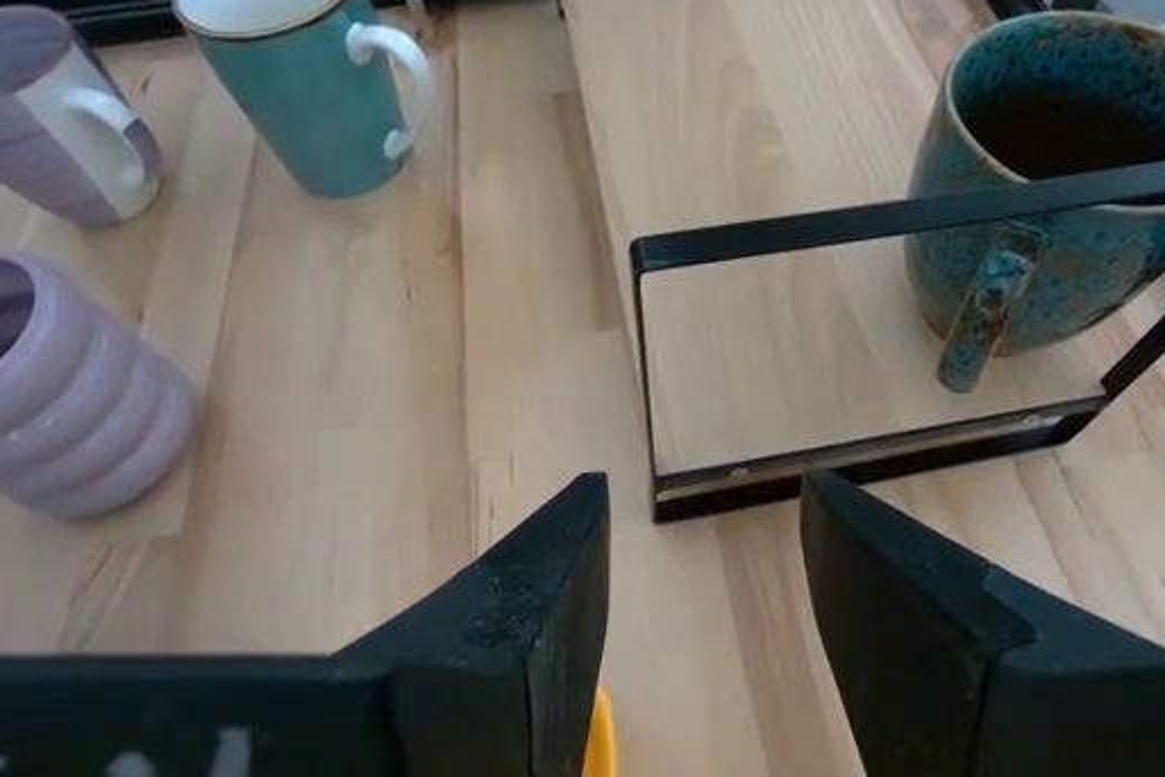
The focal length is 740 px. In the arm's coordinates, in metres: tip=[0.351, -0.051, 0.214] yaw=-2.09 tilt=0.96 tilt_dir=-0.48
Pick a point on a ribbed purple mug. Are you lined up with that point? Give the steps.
Ribbed purple mug: at (55, 400)
Spot straight below the gripper: (701, 738)
Offset right in the picture ~ -0.256 m
Offset up in the picture ~ 0.112 m
Picture right, in the arm's axes = (cos(yaw), sin(yaw)) = (cos(-2.09), sin(-2.09)) = (-0.496, -0.868)
Picture up, in the arm's axes = (-sin(yaw), cos(yaw)) = (0.868, -0.496)
Move = offset right * picture right + offset up * picture up = -0.256 * (-0.496, -0.868) + 0.112 * (0.868, -0.496) = (0.224, 0.167) m
Goal = tip + move = (0.351, -0.051) + (0.224, 0.167) = (0.575, 0.116) m
Distance to move = sqrt(0.224**2 + 0.167**2) = 0.279 m
Lined up (within 0.02 m)? 0.279 >= 0.02, so no
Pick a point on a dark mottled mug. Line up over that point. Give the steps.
Dark mottled mug: at (1020, 280)
Spot straight below the gripper: (701, 738)
Offset right in the picture ~ 0.099 m
Offset up in the picture ~ 0.104 m
Picture right, in the arm's axes = (cos(yaw), sin(yaw)) = (cos(-2.09), sin(-2.09)) = (-0.496, -0.868)
Picture up, in the arm's axes = (-sin(yaw), cos(yaw)) = (0.868, -0.496)
Move = offset right * picture right + offset up * picture up = 0.099 * (-0.496, -0.868) + 0.104 * (0.868, -0.496) = (0.041, -0.138) m
Goal = tip + move = (0.351, -0.051) + (0.041, -0.138) = (0.392, -0.189) m
Distance to move = sqrt(0.041**2 + (-0.138)**2) = 0.144 m
Lined up before moving (within 0.02 m)? 0.144 >= 0.02, so no
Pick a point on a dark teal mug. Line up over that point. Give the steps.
Dark teal mug: at (278, 17)
Spot straight below the gripper: (701, 738)
Offset right in the picture ~ -0.202 m
Offset up in the picture ~ 0.312 m
Picture right, in the arm's axes = (cos(yaw), sin(yaw)) = (cos(-2.09), sin(-2.09)) = (-0.496, -0.868)
Picture up, in the arm's axes = (-sin(yaw), cos(yaw)) = (0.868, -0.496)
Move = offset right * picture right + offset up * picture up = -0.202 * (-0.496, -0.868) + 0.312 * (0.868, -0.496) = (0.371, 0.021) m
Goal = tip + move = (0.351, -0.051) + (0.371, 0.021) = (0.722, -0.030) m
Distance to move = sqrt(0.371**2 + 0.021**2) = 0.372 m
Lined up before moving (within 0.02 m)? 0.372 >= 0.02, so no
